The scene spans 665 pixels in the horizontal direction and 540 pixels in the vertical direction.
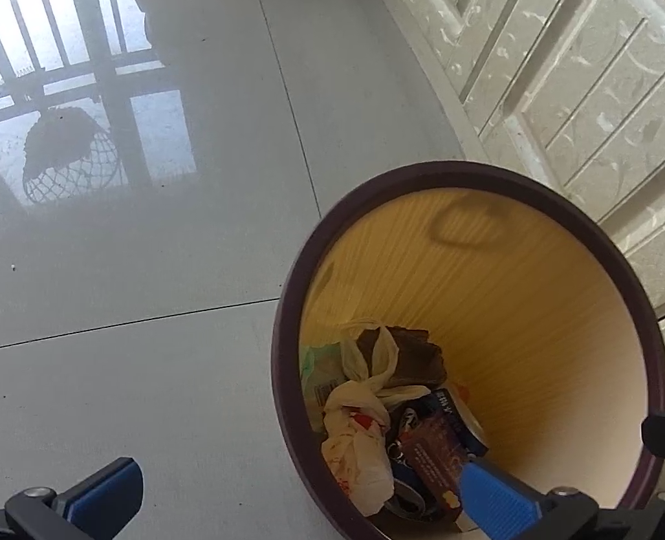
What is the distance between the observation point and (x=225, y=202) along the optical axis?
553mm

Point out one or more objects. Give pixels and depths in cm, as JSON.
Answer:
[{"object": "bin", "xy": [645, 324], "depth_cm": 26.5}]

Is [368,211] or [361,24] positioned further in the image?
[361,24]

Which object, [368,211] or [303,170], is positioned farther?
[303,170]

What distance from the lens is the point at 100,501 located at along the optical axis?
0.325ft

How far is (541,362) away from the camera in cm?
36.1

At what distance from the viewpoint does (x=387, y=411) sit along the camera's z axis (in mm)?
380

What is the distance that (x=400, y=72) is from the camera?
709mm

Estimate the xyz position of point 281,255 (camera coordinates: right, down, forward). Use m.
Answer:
(-0.056, -0.016, 0.533)

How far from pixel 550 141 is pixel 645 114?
13.1cm

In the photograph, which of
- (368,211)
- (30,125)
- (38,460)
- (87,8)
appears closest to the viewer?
(368,211)

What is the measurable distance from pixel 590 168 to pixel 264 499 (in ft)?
1.420

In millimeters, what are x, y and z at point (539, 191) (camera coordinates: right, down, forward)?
(132, -54, 288)

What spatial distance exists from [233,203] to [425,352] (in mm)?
283

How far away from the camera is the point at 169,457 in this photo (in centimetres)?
41.5

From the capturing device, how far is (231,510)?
15.85 inches

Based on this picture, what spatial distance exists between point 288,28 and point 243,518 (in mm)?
708

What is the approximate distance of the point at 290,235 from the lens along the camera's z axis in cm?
54.6
